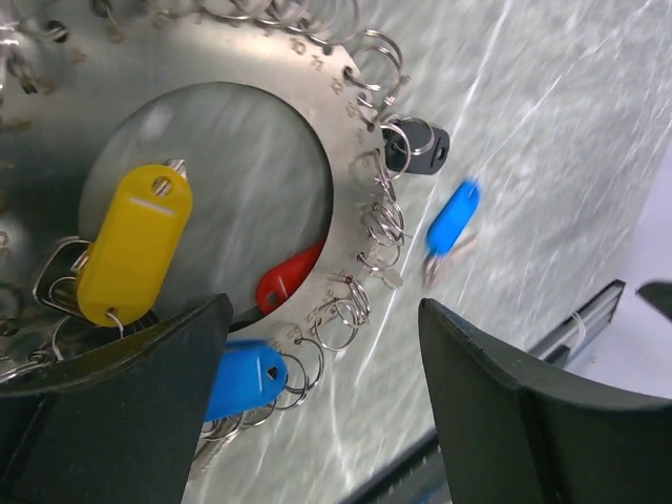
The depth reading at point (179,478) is eleven centimetres.
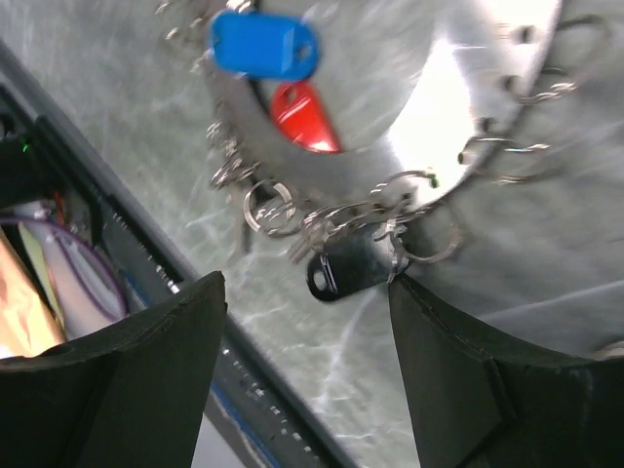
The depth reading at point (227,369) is twenty-nine centimetres.
